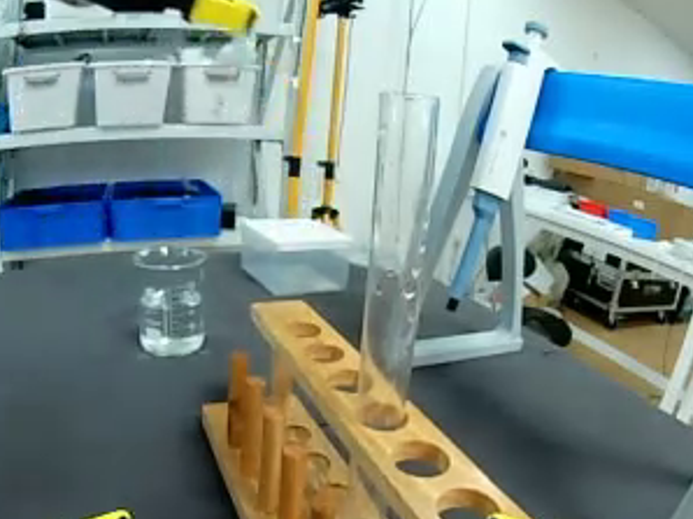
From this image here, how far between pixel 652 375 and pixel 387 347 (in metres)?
2.27

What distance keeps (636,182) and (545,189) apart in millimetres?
1827

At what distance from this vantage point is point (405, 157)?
0.549 ft

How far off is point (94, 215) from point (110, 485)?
1.56 m

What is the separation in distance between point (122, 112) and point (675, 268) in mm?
2019

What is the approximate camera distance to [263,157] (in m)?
2.34

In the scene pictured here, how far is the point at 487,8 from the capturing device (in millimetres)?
2790

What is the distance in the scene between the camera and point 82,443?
0.27 m

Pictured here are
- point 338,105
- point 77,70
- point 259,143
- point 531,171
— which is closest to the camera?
point 77,70

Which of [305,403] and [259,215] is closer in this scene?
[305,403]

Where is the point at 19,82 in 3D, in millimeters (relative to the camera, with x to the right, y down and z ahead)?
(-1075, -659, 1327)

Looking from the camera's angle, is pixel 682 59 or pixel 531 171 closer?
pixel 531 171

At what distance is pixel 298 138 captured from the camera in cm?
181.0

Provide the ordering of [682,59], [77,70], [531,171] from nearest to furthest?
[77,70]
[531,171]
[682,59]

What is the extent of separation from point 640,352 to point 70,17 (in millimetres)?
3370

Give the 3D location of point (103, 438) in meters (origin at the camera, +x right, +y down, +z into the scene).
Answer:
(-0.159, 0.112, 0.276)

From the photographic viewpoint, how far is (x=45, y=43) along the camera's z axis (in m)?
1.63

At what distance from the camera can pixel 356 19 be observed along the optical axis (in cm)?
242.6

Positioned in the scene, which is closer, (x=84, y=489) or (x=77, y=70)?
(x=84, y=489)

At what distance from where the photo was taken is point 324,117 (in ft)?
8.06

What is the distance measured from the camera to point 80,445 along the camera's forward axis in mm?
266

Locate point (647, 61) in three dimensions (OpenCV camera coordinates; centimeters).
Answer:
(274.9, -194.1, 364.5)

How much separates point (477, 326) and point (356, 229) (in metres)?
2.23
